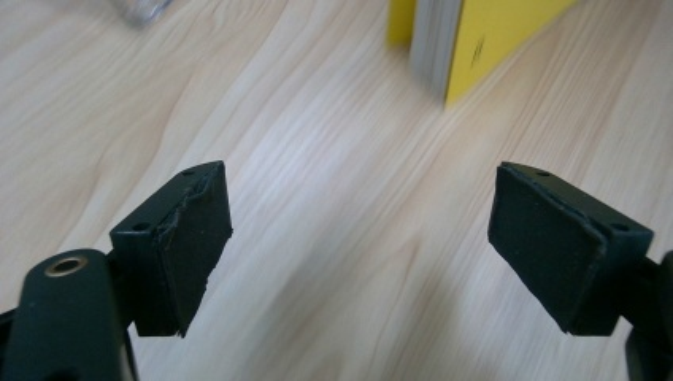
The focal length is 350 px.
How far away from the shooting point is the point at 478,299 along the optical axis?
0.390 feet

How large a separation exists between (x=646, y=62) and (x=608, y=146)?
5.8cm

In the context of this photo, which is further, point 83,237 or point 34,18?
point 34,18

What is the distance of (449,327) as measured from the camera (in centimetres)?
11.5

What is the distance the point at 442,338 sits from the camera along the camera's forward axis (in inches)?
4.48

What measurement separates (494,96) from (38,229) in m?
0.202

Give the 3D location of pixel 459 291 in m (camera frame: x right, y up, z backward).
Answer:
(0.043, -0.035, -0.120)

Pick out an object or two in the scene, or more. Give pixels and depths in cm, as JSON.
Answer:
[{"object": "book", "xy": [483, 32], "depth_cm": 14.5}]

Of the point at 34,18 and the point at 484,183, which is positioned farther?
the point at 34,18

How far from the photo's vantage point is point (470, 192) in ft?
0.450

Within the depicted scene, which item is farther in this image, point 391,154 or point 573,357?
point 391,154

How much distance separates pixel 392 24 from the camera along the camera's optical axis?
0.561 feet

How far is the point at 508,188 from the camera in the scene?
0.082 metres

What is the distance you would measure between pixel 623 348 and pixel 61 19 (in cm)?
30.3

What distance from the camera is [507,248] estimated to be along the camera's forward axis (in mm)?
86

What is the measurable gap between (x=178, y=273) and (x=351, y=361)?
0.227ft

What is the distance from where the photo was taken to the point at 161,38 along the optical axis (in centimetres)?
18.5

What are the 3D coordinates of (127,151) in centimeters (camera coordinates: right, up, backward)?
(-9.3, 1.7, -15.2)
